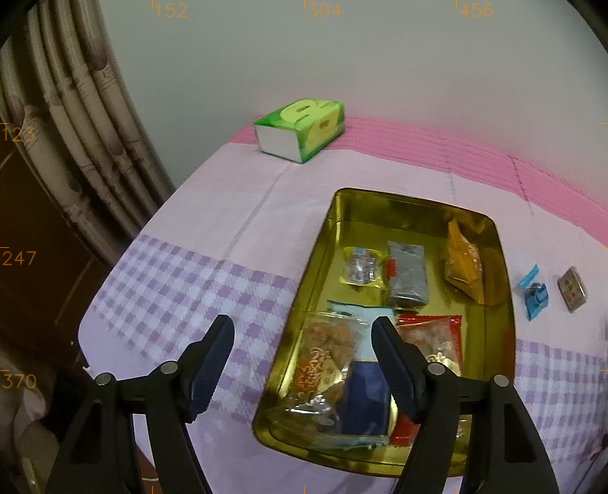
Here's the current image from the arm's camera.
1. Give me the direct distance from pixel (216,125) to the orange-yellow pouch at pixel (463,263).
670mm
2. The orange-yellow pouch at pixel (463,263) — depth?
192mm
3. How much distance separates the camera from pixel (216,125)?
599mm
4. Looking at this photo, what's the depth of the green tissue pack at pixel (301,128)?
325mm
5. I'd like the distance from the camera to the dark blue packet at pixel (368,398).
147mm
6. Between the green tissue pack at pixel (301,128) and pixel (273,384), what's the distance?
320mm
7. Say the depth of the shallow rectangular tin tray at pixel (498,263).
175mm
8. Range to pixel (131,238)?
776mm
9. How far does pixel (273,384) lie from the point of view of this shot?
143mm
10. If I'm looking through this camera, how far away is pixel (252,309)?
221mm
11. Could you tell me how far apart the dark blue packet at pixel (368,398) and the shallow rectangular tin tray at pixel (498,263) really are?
168mm
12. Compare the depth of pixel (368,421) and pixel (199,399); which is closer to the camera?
pixel (199,399)
